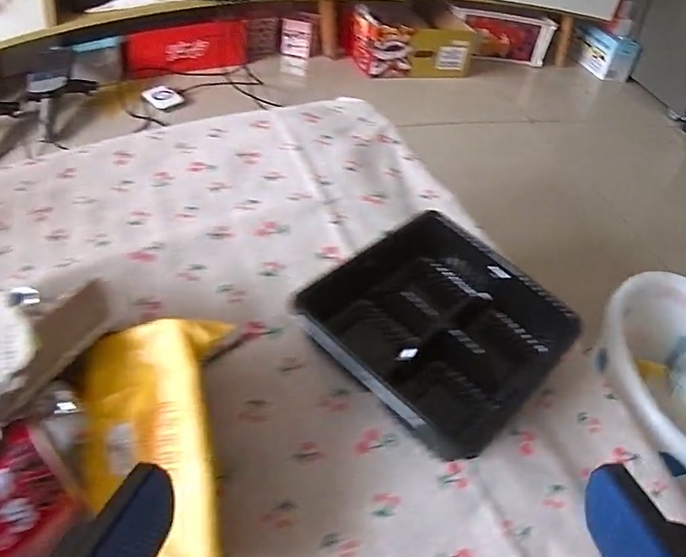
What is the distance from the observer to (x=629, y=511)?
0.08 metres

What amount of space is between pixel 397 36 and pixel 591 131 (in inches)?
21.48

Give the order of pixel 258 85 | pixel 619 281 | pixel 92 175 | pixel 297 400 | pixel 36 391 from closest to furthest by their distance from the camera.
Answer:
pixel 36 391 < pixel 297 400 < pixel 92 175 < pixel 619 281 < pixel 258 85

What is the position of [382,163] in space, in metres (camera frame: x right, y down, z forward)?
(0.030, -0.091, 0.399)

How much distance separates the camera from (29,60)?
3.046 feet

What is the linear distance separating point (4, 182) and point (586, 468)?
44.6 centimetres

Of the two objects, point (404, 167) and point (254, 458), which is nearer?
point (254, 458)

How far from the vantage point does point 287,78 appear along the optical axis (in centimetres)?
114.0

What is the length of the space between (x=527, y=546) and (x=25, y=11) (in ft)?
3.85

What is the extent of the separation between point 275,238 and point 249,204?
0.04 m

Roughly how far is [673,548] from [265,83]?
118.6cm

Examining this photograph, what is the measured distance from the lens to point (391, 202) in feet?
1.20

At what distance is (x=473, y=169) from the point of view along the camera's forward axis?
0.98 metres

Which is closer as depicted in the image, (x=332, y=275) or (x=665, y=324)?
(x=332, y=275)

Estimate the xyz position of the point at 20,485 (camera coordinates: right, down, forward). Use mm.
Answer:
(-130, 78, 164)

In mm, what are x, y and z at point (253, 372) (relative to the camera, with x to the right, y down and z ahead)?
(-46, 48, 260)

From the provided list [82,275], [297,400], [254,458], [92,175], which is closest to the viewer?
[254,458]

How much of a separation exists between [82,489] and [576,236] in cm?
89.8

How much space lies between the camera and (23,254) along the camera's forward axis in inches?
11.66

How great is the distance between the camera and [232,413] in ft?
0.80

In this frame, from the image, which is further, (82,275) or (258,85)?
(258,85)

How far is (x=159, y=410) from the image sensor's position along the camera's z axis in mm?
202

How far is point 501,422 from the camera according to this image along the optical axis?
0.22m
